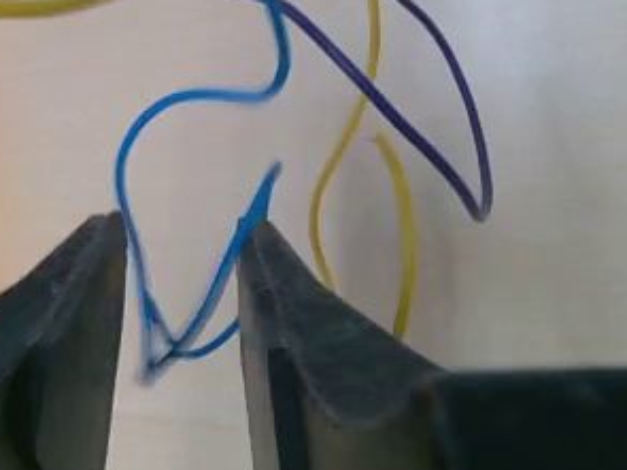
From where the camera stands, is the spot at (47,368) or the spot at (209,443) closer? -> the spot at (47,368)
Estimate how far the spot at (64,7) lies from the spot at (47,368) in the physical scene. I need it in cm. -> 22.9 cm
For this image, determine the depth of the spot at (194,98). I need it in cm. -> 26.3 cm
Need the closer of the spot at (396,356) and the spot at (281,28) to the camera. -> the spot at (396,356)
